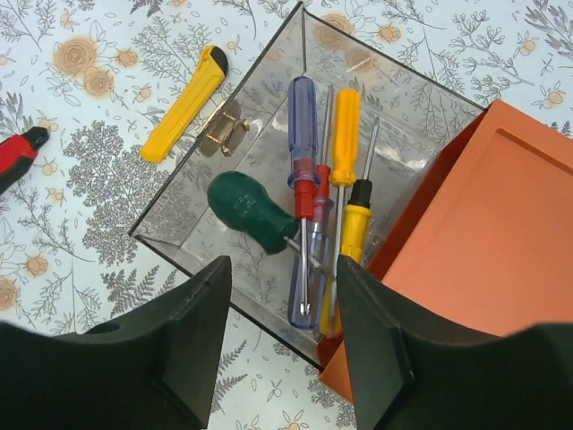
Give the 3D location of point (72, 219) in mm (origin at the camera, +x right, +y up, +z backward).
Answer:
(-202, -1, -328)

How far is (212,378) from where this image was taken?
4.37 inches

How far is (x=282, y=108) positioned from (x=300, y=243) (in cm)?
17.3

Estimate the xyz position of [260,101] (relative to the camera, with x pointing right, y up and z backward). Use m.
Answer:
(-0.019, 0.083, -0.248)

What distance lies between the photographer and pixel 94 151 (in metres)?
0.338

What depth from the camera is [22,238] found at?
32.7 cm

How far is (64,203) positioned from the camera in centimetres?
33.1

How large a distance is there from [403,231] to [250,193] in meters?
0.096

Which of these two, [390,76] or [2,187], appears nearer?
[390,76]

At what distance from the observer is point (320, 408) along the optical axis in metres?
0.290

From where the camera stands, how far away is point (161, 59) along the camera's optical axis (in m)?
0.352

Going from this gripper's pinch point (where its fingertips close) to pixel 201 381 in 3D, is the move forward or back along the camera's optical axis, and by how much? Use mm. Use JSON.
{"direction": "back", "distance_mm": 51}

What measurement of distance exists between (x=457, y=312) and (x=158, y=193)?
15.4cm

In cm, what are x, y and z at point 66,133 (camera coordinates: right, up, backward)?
(-21.7, 8.4, -34.3)

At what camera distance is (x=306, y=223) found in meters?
0.212

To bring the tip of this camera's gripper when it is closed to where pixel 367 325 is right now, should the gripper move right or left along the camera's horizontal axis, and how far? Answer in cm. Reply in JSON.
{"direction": "right", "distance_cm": 2.3}

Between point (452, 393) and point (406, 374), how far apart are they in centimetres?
1.1

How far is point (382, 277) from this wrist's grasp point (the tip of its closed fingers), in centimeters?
5.1

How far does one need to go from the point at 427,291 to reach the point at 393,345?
10.3cm

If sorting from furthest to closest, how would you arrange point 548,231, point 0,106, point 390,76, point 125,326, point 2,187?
point 0,106
point 2,187
point 390,76
point 548,231
point 125,326

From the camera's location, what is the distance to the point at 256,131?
0.325 meters

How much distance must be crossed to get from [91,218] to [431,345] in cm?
34.3

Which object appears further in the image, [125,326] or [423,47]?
[423,47]

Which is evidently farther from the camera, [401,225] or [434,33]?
[434,33]

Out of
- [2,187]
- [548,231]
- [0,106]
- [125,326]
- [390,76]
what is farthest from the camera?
[0,106]

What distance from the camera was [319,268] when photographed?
20.7cm

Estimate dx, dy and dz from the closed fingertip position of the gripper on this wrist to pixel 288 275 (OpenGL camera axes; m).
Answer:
(0.003, -0.030, -0.160)
